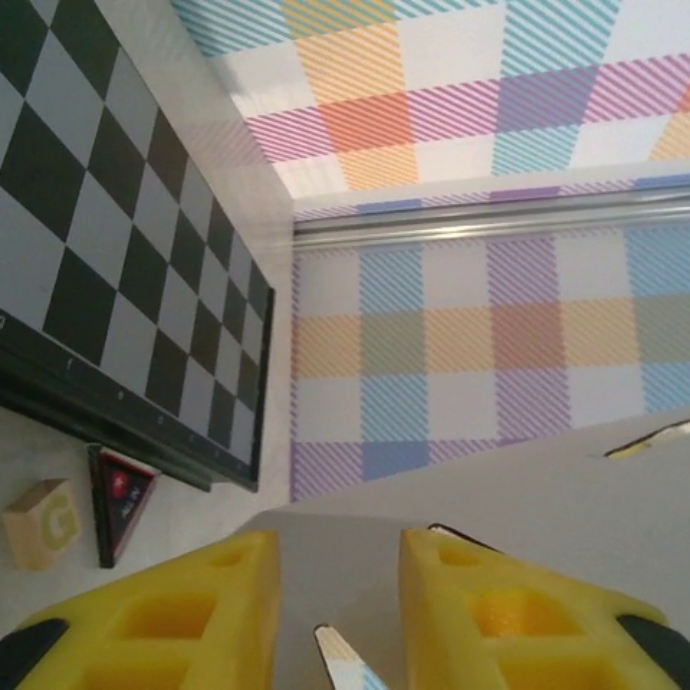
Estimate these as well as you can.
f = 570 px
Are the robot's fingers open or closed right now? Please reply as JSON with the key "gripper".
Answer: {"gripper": "open"}
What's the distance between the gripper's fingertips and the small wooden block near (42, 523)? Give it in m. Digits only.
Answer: 0.210
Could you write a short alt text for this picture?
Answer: A gripper's view of a checkered game board and a small lettered block beside surfaces with a colourful plaid pattern.
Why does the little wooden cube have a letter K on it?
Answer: The letter showing on the wooden cube is actually a G, not a K.
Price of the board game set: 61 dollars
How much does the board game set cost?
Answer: The board game set costs 61 dollars.
